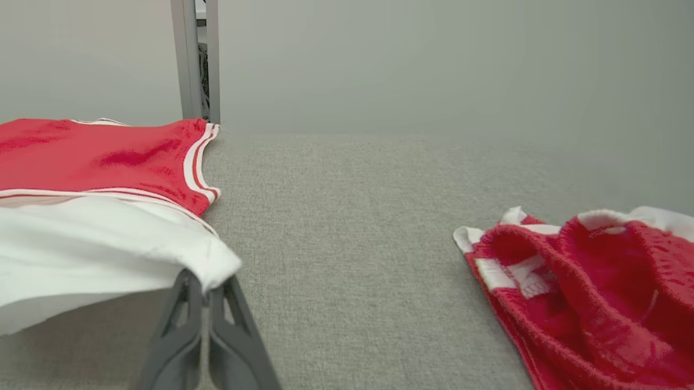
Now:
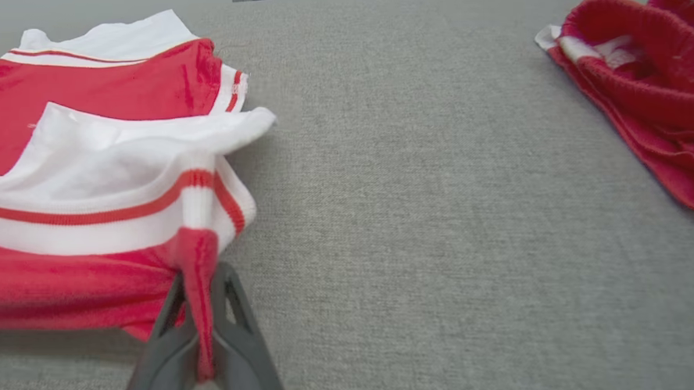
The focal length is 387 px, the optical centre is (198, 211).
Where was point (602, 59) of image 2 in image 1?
[517, 288]
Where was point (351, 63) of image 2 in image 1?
[270, 256]
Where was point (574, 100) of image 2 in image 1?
[489, 331]
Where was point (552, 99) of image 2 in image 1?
[468, 329]
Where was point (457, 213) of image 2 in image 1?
out of view
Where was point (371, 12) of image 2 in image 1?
[299, 178]
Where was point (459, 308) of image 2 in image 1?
out of view
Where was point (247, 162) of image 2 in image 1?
out of view
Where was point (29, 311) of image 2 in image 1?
out of view
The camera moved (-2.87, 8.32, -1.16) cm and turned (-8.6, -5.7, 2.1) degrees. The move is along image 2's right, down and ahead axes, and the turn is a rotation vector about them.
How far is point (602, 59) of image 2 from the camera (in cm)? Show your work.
Match in image 1: (517, 288)
Lens distortion: too large to triangulate
Depth by eye ≈ 18.6 cm
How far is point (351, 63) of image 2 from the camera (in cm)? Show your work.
Match in image 1: (270, 256)
Lens distortion: small
With the camera's turn undone = (270, 256) rotated by (8.6, 5.7, -2.1) degrees = (311, 195)
Disparity in y = 195 − 63 = 132 px
Pixels from centre = 195 − 211 = -16 px
Depth = (focal length × move down − pixels from centre × move ahead) / disparity = (387 × 8.32 − (-16) × (-1.16)) / 132 = (3219.84 − 18.56) / 132 = 3201.28 / 132 = 24.3 cm
